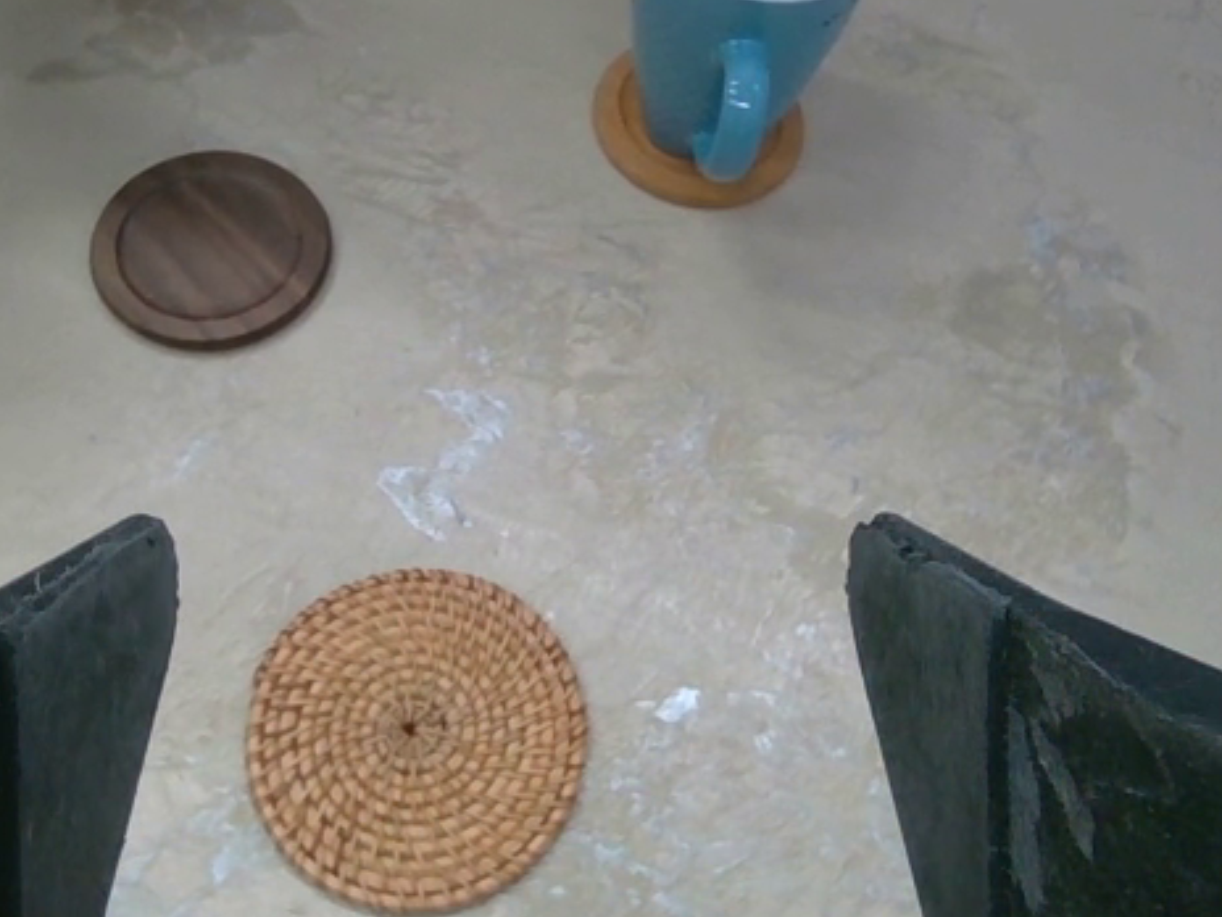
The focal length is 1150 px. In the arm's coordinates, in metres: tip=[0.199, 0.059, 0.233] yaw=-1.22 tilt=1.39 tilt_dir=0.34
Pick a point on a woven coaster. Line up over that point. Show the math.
Woven coaster: at (422, 715)
Spot straight below the gripper: (480, 818)
Gap right in the picture ≈ -0.019 m
Gap up in the picture ≈ 0.032 m
Picture right, in the arm's axes = (cos(yaw), sin(yaw)) = (cos(-1.22), sin(-1.22)) = (0.344, -0.939)
Picture up, in the arm's axes = (-sin(yaw), cos(yaw)) = (0.939, 0.344)
Move = gap right × picture right + gap up × picture up = -0.019 × (0.344, -0.939) + 0.032 × (0.939, 0.344) = (0.024, 0.029) m
New position = tip + move = (0.199, 0.059) + (0.024, 0.029) = (0.223, 0.088) m
Length of the move = √(0.024² + 0.029²) = 0.038 m
Lined up already (within 0.02 m)? 0.038 ≥ 0.02, so no
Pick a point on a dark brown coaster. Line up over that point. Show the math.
Dark brown coaster: at (212, 235)
Spot straight below the gripper: (480, 818)
Gap right in the picture ≈ -0.106 m
Gap up in the picture ≈ 0.210 m
Picture right, in the arm's axes = (cos(yaw), sin(yaw)) = (cos(-1.22), sin(-1.22)) = (0.344, -0.939)
Picture up, in the arm's axes = (-sin(yaw), cos(yaw)) = (0.939, 0.344)
Move = gap right × picture right + gap up × picture up = -0.106 × (0.344, -0.939) + 0.210 × (0.939, 0.344) = (0.161, 0.172) m
New position = tip + move = (0.199, 0.059) + (0.161, 0.172) = (0.360, 0.231) m
Length of the move = √(0.161² + 0.172²) = 0.236 m
Lined up already (within 0.02 m)? 0.236 ≥ 0.02, so no
